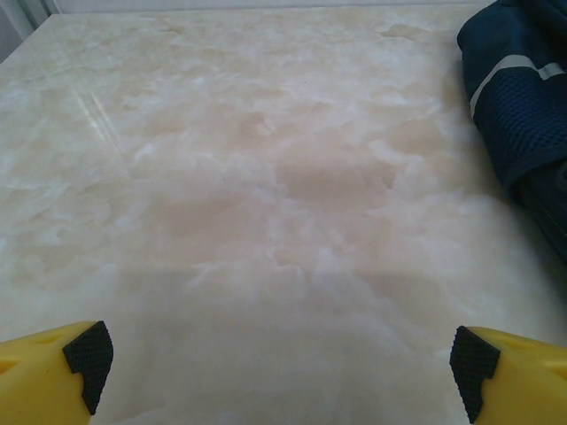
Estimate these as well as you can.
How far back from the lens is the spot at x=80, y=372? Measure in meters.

~0.082 m.

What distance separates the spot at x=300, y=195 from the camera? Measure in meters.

~0.201 m.

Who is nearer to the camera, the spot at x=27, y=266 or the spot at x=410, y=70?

The spot at x=27, y=266.

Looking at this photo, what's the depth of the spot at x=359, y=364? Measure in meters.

~0.144 m.

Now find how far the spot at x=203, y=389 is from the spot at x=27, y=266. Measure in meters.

~0.117 m.

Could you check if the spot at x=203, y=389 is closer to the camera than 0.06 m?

No.

